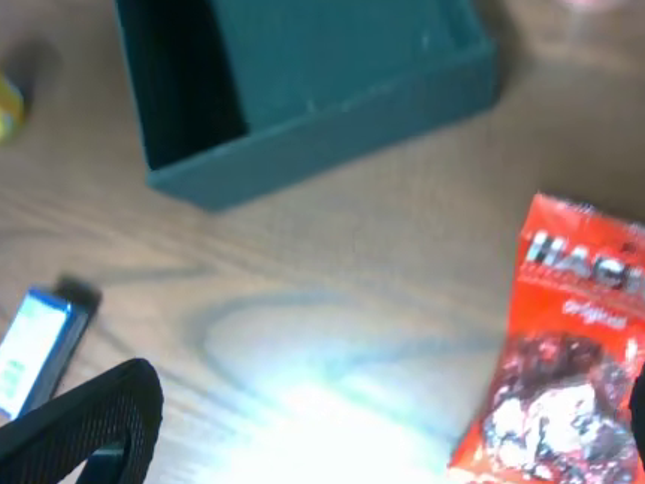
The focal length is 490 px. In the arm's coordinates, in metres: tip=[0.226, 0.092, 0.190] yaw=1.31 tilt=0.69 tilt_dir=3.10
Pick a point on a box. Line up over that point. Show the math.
Box: at (306, 57)
Spot straight below the gripper: (453, 360)
Offset right in the picture ~ -0.101 m
Offset up in the picture ~ 0.207 m
Picture right, in the arm's axes = (cos(yaw), sin(yaw)) = (cos(1.31), sin(1.31)) = (0.258, 0.966)
Picture up, in the arm's axes = (-sin(yaw), cos(yaw)) = (-0.966, 0.258)
Move = offset right * picture right + offset up * picture up = -0.101 * (0.258, 0.966) + 0.207 * (-0.966, 0.258) = (-0.226, -0.044) m
Target = tip + move = (0.226, 0.092) + (-0.226, -0.044) = (0.000, 0.048) m
Length of the move = sqrt((-0.226)**2 + (-0.044)**2) = 0.230 m
Lined up before moving (within 0.02 m)? 0.230 >= 0.02, so no
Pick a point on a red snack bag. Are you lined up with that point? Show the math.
Red snack bag: at (626, 292)
Spot straight below the gripper: (453, 360)
Offset right in the picture ~ 0.093 m
Offset up in the picture ~ 0.037 m
Picture right, in the arm's axes = (cos(yaw), sin(yaw)) = (cos(1.31), sin(1.31)) = (0.258, 0.966)
Picture up, in the arm's axes = (-sin(yaw), cos(yaw)) = (-0.966, 0.258)
Move = offset right * picture right + offset up * picture up = 0.093 * (0.258, 0.966) + 0.037 * (-0.966, 0.258) = (-0.012, 0.099) m
Target = tip + move = (0.226, 0.092) + (-0.012, 0.099) = (0.214, 0.191) m
Length of the move = sqrt((-0.012)**2 + 0.099**2) = 0.100 m
Lined up (within 0.02 m)? 0.100 >= 0.02, so no
